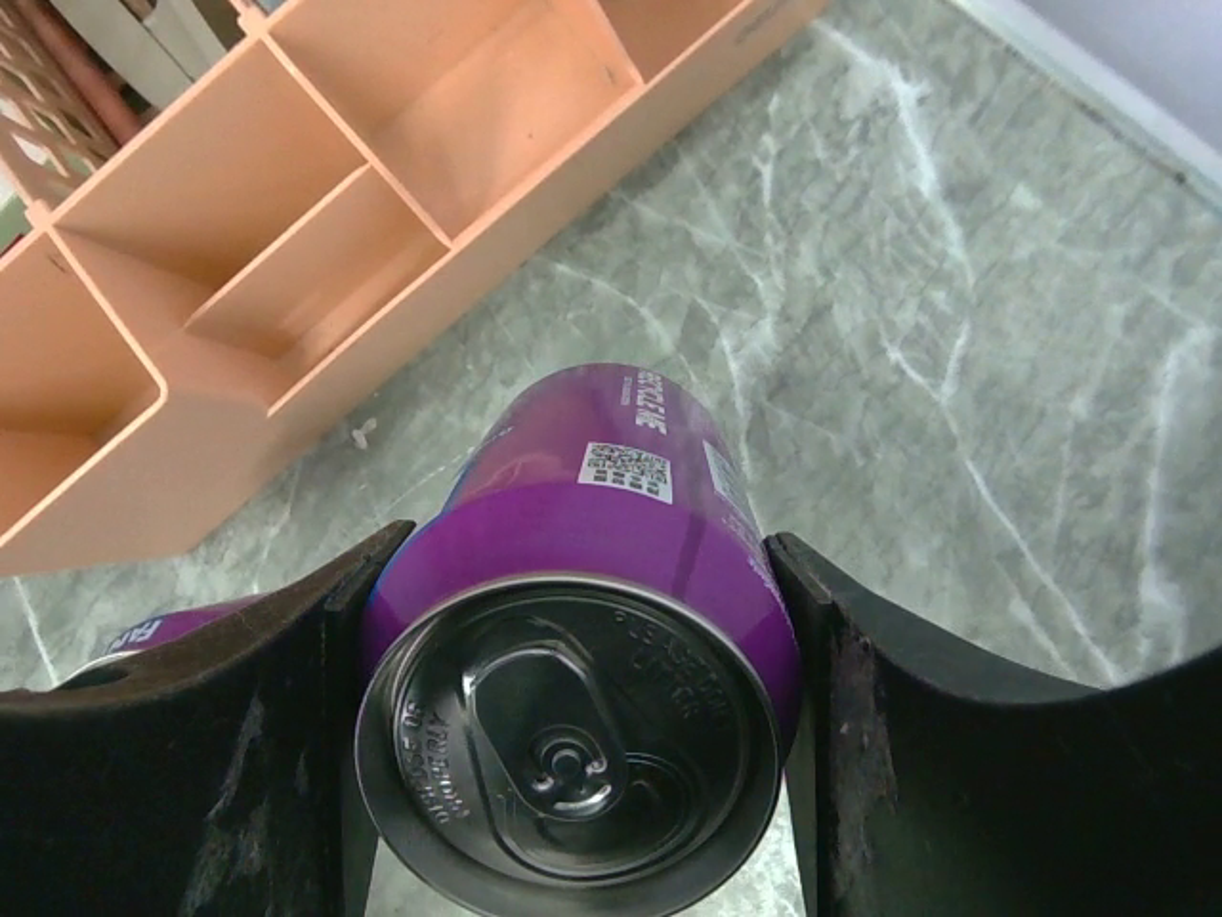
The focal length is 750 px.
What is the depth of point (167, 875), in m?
0.07
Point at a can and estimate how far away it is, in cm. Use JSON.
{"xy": [579, 717], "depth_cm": 9.4}
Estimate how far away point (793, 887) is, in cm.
25.6
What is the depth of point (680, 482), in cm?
11.8
